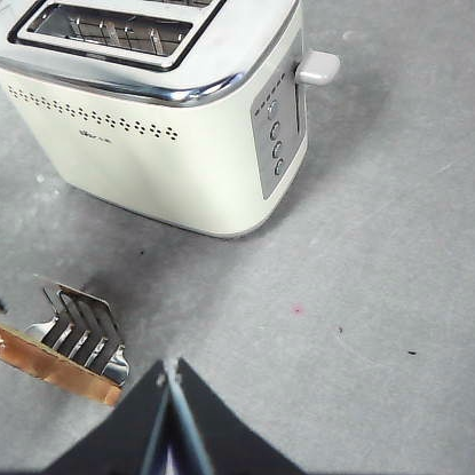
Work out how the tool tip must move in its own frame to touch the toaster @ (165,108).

0.004 m to the left; 0.050 m up; 0.250 m forward

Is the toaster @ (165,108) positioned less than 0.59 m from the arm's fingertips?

yes

